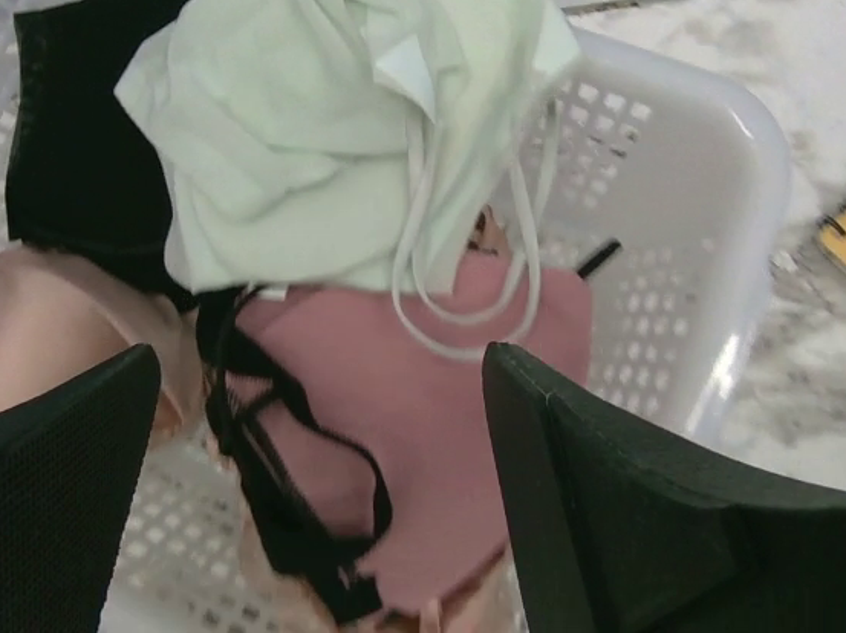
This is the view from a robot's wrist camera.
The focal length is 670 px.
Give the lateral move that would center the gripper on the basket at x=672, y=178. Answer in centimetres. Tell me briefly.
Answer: About 13.4 centimetres right.
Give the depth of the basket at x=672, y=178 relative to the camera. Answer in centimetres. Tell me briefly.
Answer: Roughly 25.9 centimetres.
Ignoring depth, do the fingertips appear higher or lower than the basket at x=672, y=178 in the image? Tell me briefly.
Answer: In the image, the fingertips appear lower than the basket at x=672, y=178.
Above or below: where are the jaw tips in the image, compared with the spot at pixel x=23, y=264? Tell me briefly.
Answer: The jaw tips appear below the spot at pixel x=23, y=264 in the image.
